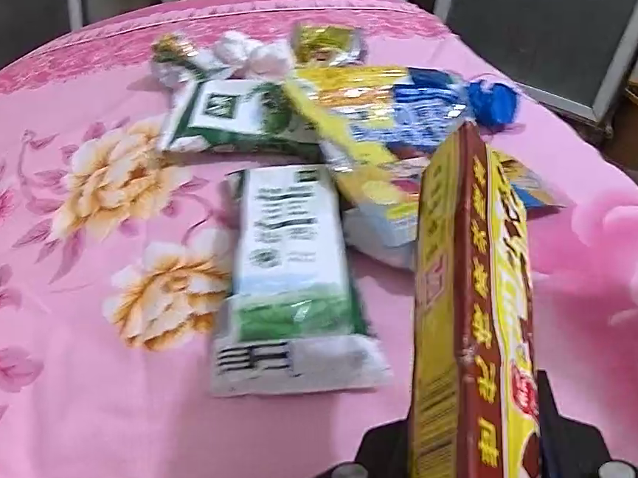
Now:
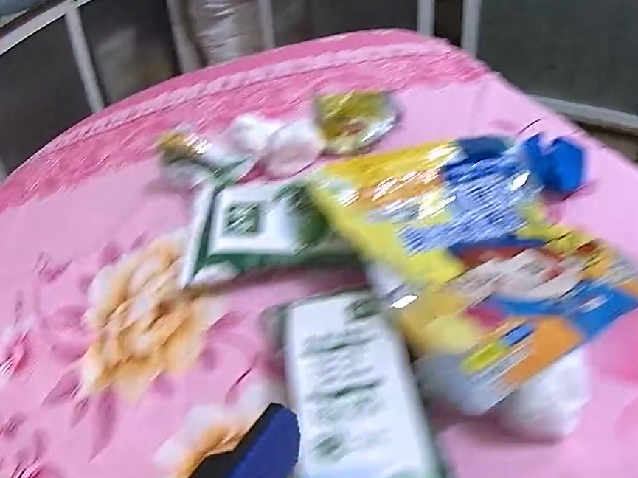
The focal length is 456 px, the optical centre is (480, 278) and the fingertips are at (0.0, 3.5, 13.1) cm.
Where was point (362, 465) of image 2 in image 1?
[289, 275]
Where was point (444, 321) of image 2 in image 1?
[375, 185]
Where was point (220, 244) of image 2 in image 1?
[198, 121]
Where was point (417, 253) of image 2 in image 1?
[362, 141]
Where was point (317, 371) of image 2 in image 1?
[265, 209]
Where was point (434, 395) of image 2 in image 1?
[356, 244]
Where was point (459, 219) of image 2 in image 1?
[402, 127]
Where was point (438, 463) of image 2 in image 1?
[351, 286]
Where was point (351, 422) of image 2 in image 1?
[285, 244]
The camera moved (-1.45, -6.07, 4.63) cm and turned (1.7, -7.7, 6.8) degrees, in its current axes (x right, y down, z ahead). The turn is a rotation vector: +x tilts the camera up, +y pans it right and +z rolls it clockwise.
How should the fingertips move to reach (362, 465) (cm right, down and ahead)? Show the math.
Match in image 1: (289, 275)
Lens distortion: too large to triangulate
Depth by eye ≈ 16.5 cm
Right of the camera ≈ -4.6 cm
Down from the camera ≈ 7.4 cm
Offset = (right, down, depth) - fingertips = (-4.6, 7.4, 16.5) - (0.0, 3.5, 13.1) = (-4.6, 3.9, 3.4) cm
Between the fingers? no
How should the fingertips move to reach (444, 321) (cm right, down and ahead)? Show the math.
Match in image 1: (375, 185)
Lens distortion: small
Without the rotation = (375, 185) rotated by (-1.7, 7.7, -6.8) degrees = (429, 210)
Shift in y = 210 - 321 = -111 px
Pixels from centre = 210 - 278 = -68 px
Depth = (focal length * move down - pixels from centre * move ahead) / shift = (456 * (-6.07) - (-68) * 4.63) / (-111) = (-2767.92 - (-314.84)) / (-111) = -2453.08 / (-111) = 22.1 cm
Right of the camera = (x - centre x) * depth / focal length = (444 - 480) * 22.1 / 456 = -1.7 cm
Down from the camera = (y - centre y) * depth / focal length = (321 - 278) * 22.1 / 456 = 2.1 cm
Offset = (right, down, depth) - fingertips = (-1.7, 2.1, 22.1) - (0.0, 3.5, 13.1) = (-1.7, -1.4, 9.0) cm
Between the fingers? no
